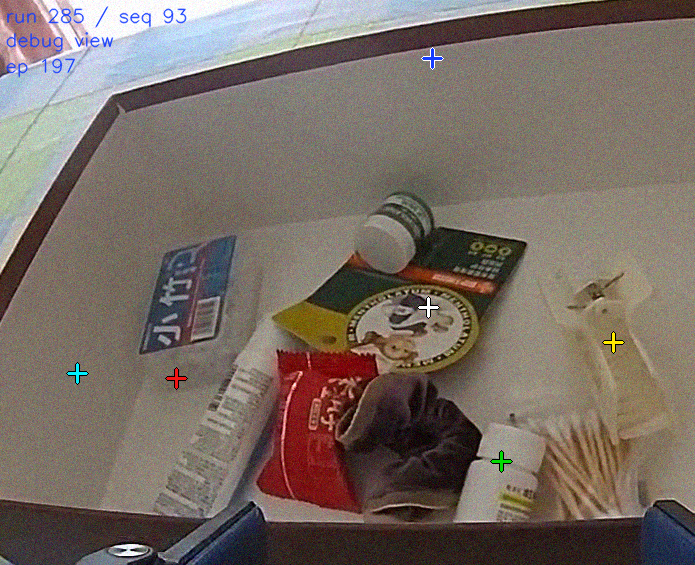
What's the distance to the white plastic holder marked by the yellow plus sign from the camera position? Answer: approximately 269 mm
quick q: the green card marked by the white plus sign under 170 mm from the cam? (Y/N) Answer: N
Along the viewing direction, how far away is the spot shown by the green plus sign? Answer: approximately 275 mm
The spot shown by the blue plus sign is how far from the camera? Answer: approximately 348 mm
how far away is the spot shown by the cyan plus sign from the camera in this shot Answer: approximately 360 mm
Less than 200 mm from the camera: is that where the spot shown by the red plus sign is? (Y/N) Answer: N
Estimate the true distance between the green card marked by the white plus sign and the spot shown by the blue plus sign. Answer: approximately 122 mm
